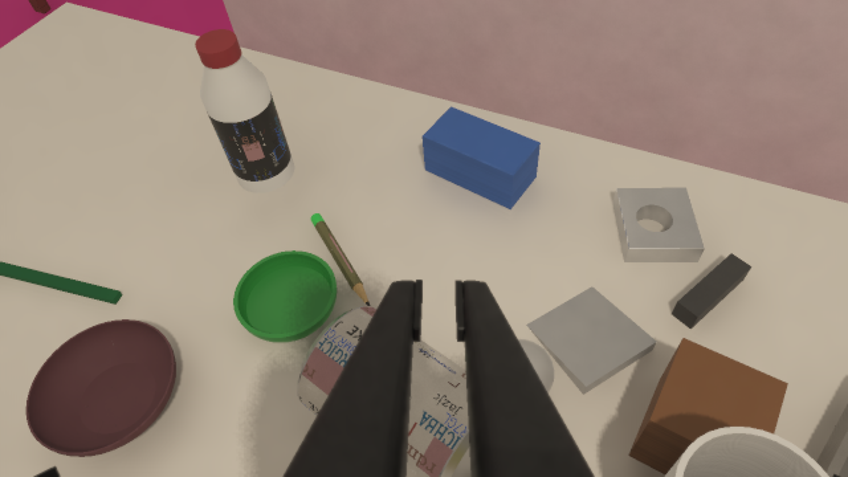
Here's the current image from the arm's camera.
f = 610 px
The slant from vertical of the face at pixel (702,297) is 90 degrees.
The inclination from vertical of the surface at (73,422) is 62 degrees.
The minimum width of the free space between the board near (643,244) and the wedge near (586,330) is 3 cm.
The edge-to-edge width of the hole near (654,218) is 3 cm.
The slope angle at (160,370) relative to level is 32 degrees.
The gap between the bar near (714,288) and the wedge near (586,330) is 3 cm.
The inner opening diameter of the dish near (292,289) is 7 cm.
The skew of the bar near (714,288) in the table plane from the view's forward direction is 56 degrees.
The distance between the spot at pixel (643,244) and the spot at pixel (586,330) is 8 cm.
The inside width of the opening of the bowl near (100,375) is 9 cm.
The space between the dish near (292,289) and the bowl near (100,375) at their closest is 5 cm.
